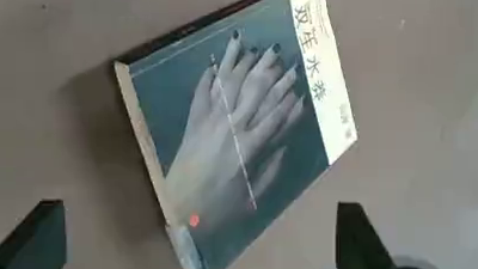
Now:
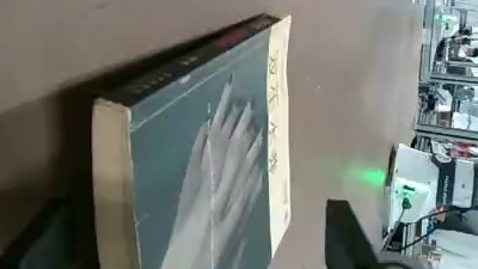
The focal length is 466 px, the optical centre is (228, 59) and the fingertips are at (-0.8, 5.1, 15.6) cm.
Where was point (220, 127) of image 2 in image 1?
[231, 68]
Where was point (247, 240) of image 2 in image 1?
[289, 147]
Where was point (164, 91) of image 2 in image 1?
[155, 54]
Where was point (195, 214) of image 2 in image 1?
[209, 125]
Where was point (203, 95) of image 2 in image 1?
[204, 49]
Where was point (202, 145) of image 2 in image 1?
[209, 82]
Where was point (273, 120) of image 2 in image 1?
[311, 58]
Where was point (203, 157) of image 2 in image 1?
[212, 89]
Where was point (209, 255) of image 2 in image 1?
[235, 152]
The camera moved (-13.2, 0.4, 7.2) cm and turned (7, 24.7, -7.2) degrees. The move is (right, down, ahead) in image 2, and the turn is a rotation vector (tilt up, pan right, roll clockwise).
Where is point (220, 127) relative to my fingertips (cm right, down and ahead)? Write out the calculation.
Same point in image 1: (231, 68)
Lens distortion: small
With the camera's turn undone = (231, 68) rotated by (-7, -24.7, 7.2) degrees = (11, 116)
Disparity in x = 11 − 220 = -209 px
Pixels from centre = 11 − 228 = -217 px
Depth = (focal length × move right − pixels from centre × move ahead) / disparity = (466 × (-13.2) − (-217) × 7.2) / (-209) = (-6151.2 − (-1562.4)) / (-209) = -4588.8 / (-209) = 22.0 cm
Right of the camera = (x − centre x) × depth / focal length = (220 − 228) × 22.0 / 466 = -0.4 cm
Down from the camera = (y − centre y) × depth / focal length = (127 − 59) × 22.0 / 466 = 3.2 cm
From the fingertips = (right, down, depth) − fingertips = (-0.4, 3.2, 22.0) − (-0.8, 5.1, 15.6) = (0.4, -1.9, 6.4) cm
Would the fingertips close on that exact spot? no
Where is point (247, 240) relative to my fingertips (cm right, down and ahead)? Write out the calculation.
Same point in image 1: (289, 147)
Lens distortion: small
With the camera's turn undone = (289, 147) rotated by (-7, -24.7, 7.2) degrees = (66, 208)
Disparity in x = 66 − 247 = -181 px
Pixels from centre = 66 − 228 = -162 px
Depth = (focal length × move right − pixels from centre × move ahead) / disparity = (466 × (-13.2) − (-162) × 7.2) / (-181) = (-6151.2 − (-1166.4)) / (-181) = -4984.8 / (-181) = 27.5 cm
Right of the camera = (x − centre x) × depth / focal length = (247 − 228) × 27.5 / 466 = 1.1 cm
Down from the camera = (y − centre y) × depth / focal length = (240 − 59) × 27.5 / 466 = 10.7 cm
From the fingertips = (right, down, depth) − fingertips = (1.1, 10.7, 27.5) − (-0.8, 5.1, 15.6) = (1.9, 5.6, 11.9) cm
Would the fingertips close on that exact spot? no
